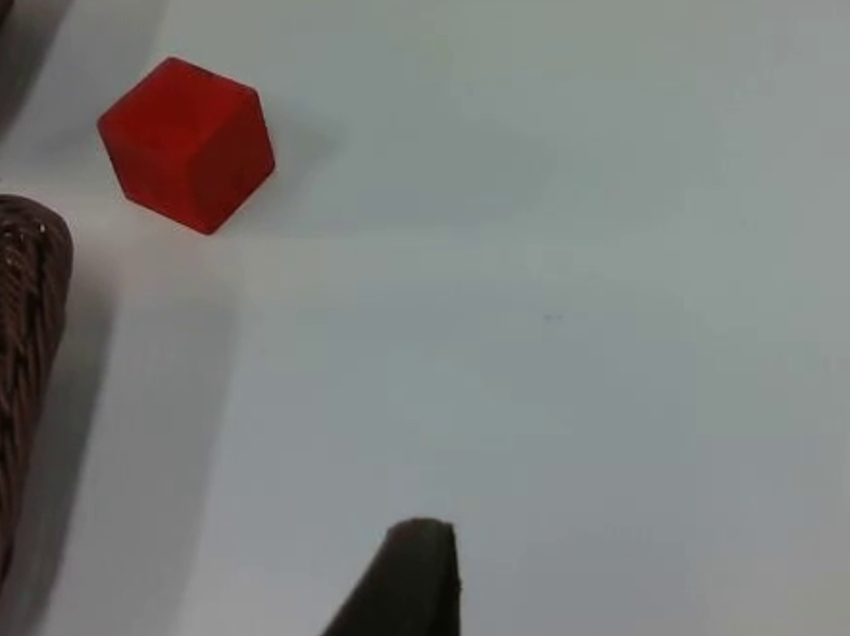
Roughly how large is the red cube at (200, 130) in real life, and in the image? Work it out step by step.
True span ≈ 7.6 cm
Edge pixels: (132, 200), (247, 84)
Apparent span = √((247 - 132)² + (200 - 84)²) = 163 px
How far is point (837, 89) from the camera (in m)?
0.572
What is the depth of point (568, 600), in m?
0.408
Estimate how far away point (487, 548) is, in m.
0.421
